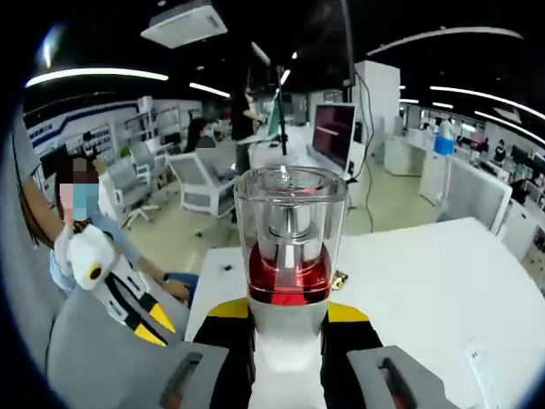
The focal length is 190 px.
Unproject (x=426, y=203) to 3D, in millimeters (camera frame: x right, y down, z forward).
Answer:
(2218, -49, 2076)

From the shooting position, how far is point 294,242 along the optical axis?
0.073m

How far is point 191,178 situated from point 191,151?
0.709ft

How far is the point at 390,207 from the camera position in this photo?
206.8 cm

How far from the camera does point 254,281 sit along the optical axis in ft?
0.260

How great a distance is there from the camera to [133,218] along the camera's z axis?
84.47 inches

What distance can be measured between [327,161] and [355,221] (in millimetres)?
1428

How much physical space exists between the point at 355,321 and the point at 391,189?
3047 mm

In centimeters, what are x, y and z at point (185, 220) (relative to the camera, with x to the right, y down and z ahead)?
(-105.5, 18.1, 211.2)

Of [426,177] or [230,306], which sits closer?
[230,306]

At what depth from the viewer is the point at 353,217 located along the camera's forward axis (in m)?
1.959

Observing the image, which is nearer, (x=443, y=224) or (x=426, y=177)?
(x=443, y=224)

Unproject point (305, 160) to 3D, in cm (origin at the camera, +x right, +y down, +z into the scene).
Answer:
(13.4, -17.9, 74.9)

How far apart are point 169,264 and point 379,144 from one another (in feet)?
14.508

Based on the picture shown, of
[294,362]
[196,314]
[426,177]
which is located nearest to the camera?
[294,362]

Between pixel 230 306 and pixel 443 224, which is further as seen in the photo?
pixel 443 224

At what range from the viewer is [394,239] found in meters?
0.488

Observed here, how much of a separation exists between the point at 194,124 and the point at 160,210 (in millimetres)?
1623

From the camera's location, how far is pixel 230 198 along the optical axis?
1560 mm

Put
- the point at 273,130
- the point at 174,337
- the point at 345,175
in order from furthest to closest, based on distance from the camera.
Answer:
1. the point at 273,130
2. the point at 345,175
3. the point at 174,337

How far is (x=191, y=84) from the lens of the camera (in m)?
4.139

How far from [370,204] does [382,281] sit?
2051 millimetres

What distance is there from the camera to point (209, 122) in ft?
4.533
